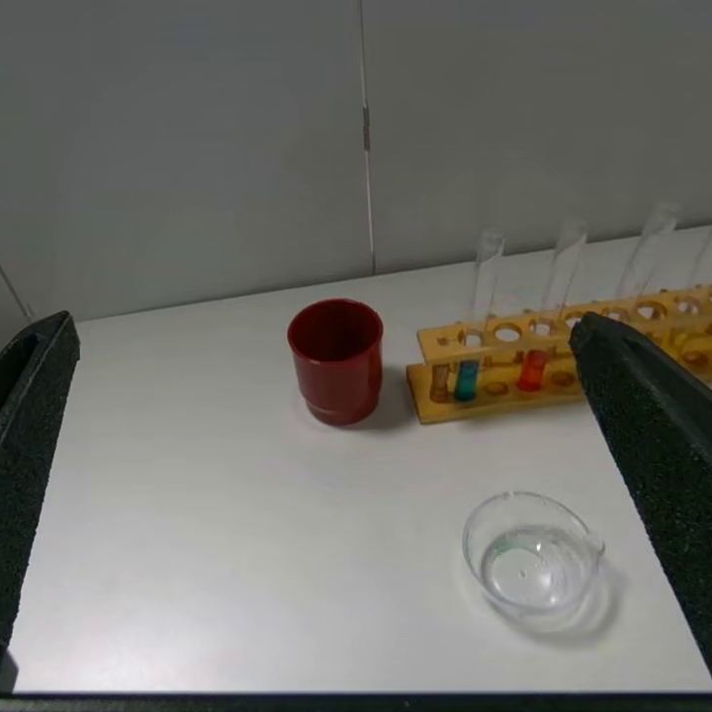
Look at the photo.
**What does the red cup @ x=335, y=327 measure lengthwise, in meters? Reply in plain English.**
The object referred to as the red cup @ x=335, y=327 is roughly 0.112 meters long.

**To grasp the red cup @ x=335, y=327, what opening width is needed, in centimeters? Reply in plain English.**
The red cup @ x=335, y=327 has a width of 7.2 centimeters.

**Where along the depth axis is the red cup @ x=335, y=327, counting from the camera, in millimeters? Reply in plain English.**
The red cup @ x=335, y=327 is at a depth of 586 millimeters.

